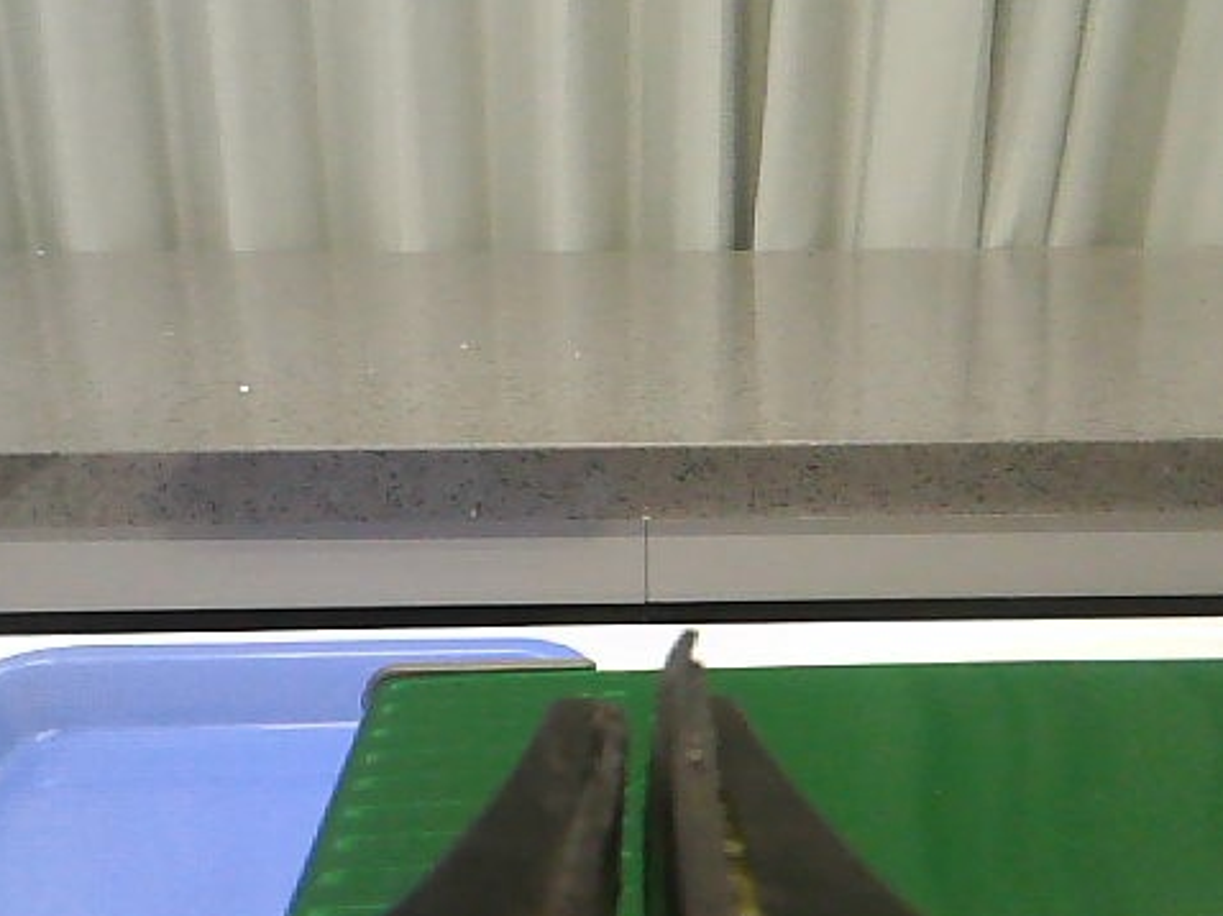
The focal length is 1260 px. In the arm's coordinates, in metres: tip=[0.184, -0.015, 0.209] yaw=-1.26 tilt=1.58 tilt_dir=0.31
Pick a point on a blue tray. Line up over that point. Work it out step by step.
Blue tray: at (57, 878)
Going straight down, the gripper lands: below the picture
Gap right in the picture ≈ -0.211 m
Gap up in the picture ≈ 0.272 m
Picture right, in the arm's axes = (cos(yaw), sin(yaw)) = (cos(-1.26), sin(-1.26)) = (0.306, -0.952)
Picture up, in the arm's axes = (-sin(yaw), cos(yaw)) = (0.952, 0.306)
Move = gap right × picture right + gap up × picture up = -0.211 × (0.306, -0.952) + 0.272 × (0.952, 0.306) = (0.194, 0.284) m
Goal = tip + move = (0.184, -0.015) + (0.194, 0.284) = (0.378, 0.269) m
Distance to move = √(0.194² + 0.284²) = 0.344 m
Already lined up (within 0.02 m)? 0.344 ≥ 0.02, so no
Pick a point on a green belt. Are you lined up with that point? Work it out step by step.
Green belt: at (1052, 789)
Going straight down, the gripper lands: below the picture
Gap right in the picture ≈ 0.113 m
Gap up in the picture ≈ 0.217 m
Picture right, in the arm's axes = (cos(yaw), sin(yaw)) = (cos(-1.26), sin(-1.26)) = (0.306, -0.952)
Picture up, in the arm's axes = (-sin(yaw), cos(yaw)) = (0.952, 0.306)
Move = gap right × picture right + gap up × picture up = 0.113 × (0.306, -0.952) + 0.217 × (0.952, 0.306) = (0.241, -0.041) m
Goal = tip + move = (0.184, -0.015) + (0.241, -0.041) = (0.425, -0.056) m
Distance to move = √(0.241² + (-0.041)²) = 0.244 m
Lined up (within 0.02 m)? 0.244 ≥ 0.02, so no
